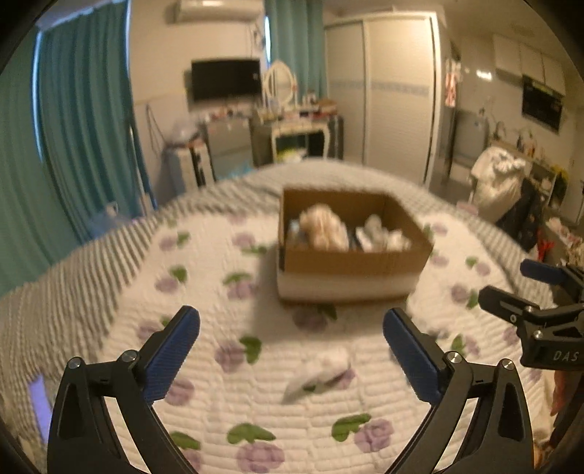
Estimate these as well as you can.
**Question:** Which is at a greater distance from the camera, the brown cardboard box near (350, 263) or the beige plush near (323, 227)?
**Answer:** the beige plush

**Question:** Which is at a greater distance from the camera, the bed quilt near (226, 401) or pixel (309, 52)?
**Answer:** pixel (309, 52)

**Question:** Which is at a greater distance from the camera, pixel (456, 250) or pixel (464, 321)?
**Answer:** pixel (456, 250)

